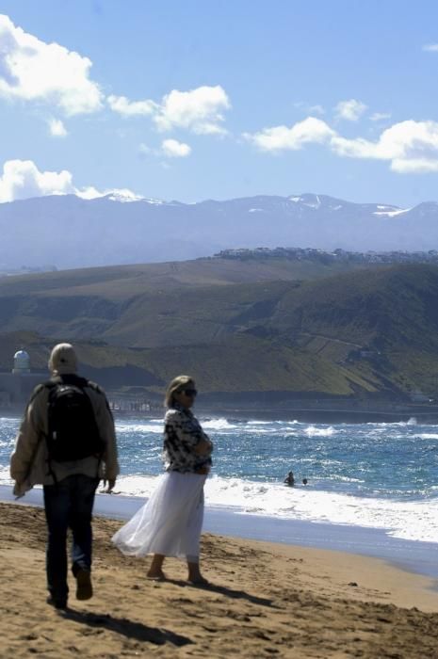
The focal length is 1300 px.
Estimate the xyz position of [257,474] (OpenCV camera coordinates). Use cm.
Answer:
(131, 492, 4419)

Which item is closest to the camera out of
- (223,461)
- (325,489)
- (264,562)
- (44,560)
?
(44,560)

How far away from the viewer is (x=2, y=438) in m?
72.2

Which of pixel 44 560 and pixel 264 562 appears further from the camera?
pixel 264 562

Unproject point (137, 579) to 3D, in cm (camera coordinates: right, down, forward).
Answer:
(-63, 192, 997)

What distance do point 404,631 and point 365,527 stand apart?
13.8 metres

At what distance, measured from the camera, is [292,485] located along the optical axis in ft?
116

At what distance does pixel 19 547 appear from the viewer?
477 inches

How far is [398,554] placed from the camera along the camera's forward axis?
17.7 meters

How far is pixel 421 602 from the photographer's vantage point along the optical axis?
12125 mm

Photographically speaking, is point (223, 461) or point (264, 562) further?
point (223, 461)

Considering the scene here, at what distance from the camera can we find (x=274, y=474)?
4441cm

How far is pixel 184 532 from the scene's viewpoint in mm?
10094

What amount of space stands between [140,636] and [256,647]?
2.31ft

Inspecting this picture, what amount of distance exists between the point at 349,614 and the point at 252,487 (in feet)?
78.8

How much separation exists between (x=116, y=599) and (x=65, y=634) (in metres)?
1.26

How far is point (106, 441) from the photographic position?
8.30 meters

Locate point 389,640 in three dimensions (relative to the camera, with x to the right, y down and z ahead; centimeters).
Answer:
(112, 204, 852)

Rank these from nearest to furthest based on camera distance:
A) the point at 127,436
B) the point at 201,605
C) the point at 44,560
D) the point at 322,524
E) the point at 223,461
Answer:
the point at 201,605 < the point at 44,560 < the point at 322,524 < the point at 223,461 < the point at 127,436

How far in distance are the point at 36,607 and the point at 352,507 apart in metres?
19.4

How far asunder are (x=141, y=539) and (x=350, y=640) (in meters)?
2.39

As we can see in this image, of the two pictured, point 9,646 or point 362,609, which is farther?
point 362,609

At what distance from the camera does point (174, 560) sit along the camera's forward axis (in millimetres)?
12039
